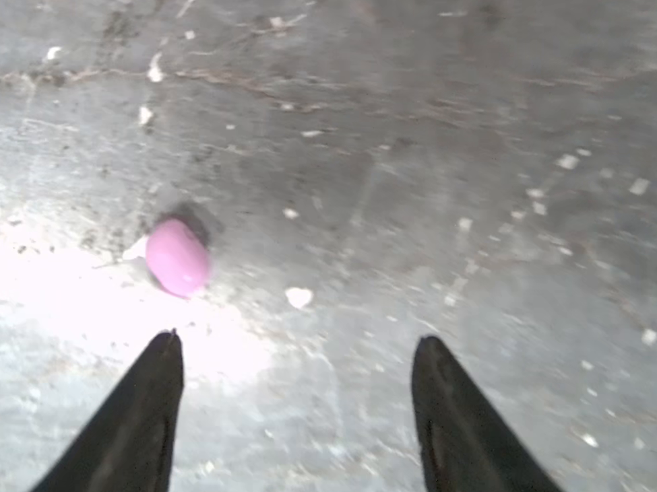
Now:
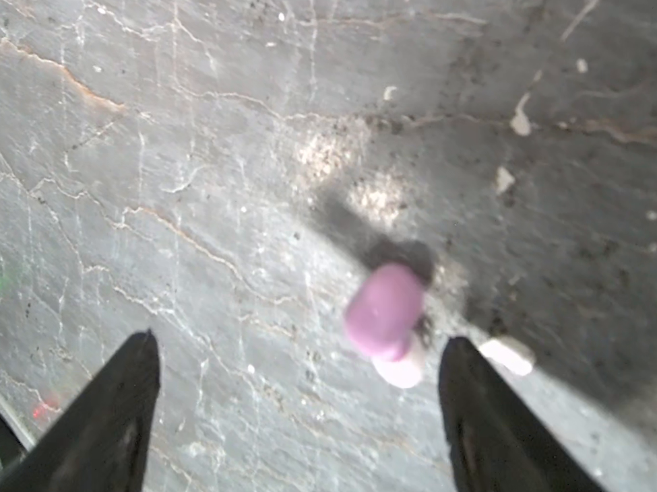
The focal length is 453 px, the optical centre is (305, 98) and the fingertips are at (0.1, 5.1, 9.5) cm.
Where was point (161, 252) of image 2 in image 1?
out of view
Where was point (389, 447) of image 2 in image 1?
[51, 379]
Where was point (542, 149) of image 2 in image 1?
[168, 91]
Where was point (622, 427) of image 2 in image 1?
[222, 271]
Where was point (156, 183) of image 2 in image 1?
out of view
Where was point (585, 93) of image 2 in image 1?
[192, 52]
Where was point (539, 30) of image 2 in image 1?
[164, 10]
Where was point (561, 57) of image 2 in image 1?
[178, 29]
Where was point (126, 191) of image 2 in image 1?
out of view
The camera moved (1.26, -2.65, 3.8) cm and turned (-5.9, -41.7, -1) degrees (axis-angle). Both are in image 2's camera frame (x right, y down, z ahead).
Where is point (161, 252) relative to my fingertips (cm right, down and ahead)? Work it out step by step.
Same point in image 1: out of view, so can't triangulate
Depth ≈ 15.5 cm
Right of the camera ≈ -4.9 cm
Down from the camera ≈ 4.9 cm
Offset = (right, down, depth) − fingertips = (-4.9, 4.9, 15.5) − (0.1, 5.1, 9.5) = (-5.0, -0.2, 6.0) cm
Would the fingertips close on that exact spot? no
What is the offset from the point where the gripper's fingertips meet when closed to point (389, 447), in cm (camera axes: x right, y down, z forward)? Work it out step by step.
Same point in image 1: (51, 379)
Lens distortion: small
Corrected for the turn = (51, 379) rotated by (5.9, 41.7, 1) degrees = (405, 291)
Disparity in y = 291 − 447 = -156 px
Pixels from centre = 291 − 98 = 193 px
Depth = (focal length × move down − pixels from centre × move ahead) ÷ disparity = (453 × (-2.65) − 193 × 3.8) ÷ (-156) = (-1200.45 − 733.4) ÷ (-156) = -1933.85 ÷ (-156) = 12.4 cm
Right of the camera ≈ 2.3 cm
Down from the camera ≈ 8.9 cm
Offset = (right, down, depth) − fingertips = (2.3, 8.9, 12.4) − (0.1, 5.1, 9.5) = (2.2, 3.8, 2.9) cm
Would the fingertips close on that exact spot? no
